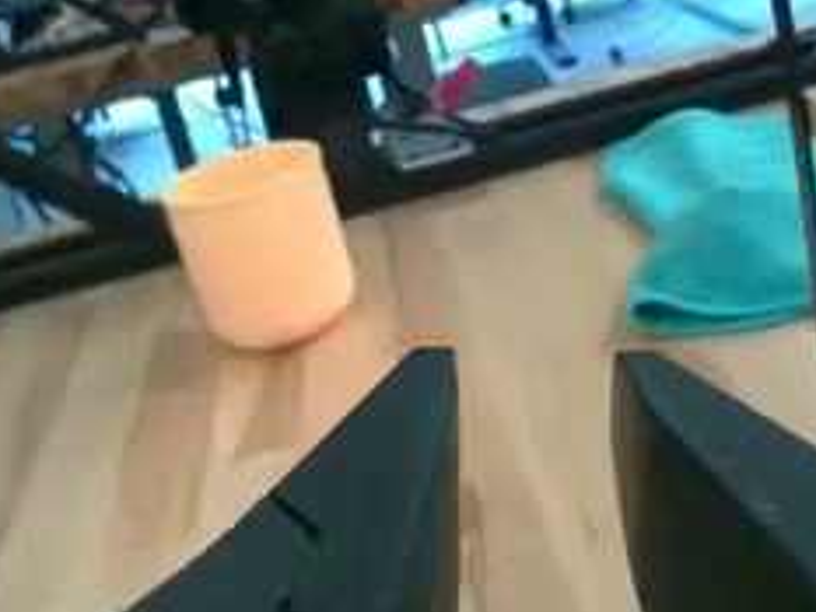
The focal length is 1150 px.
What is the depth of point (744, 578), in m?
0.076
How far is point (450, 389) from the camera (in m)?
0.096
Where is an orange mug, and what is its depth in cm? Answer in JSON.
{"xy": [260, 243], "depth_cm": 57.1}
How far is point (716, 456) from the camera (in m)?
0.083
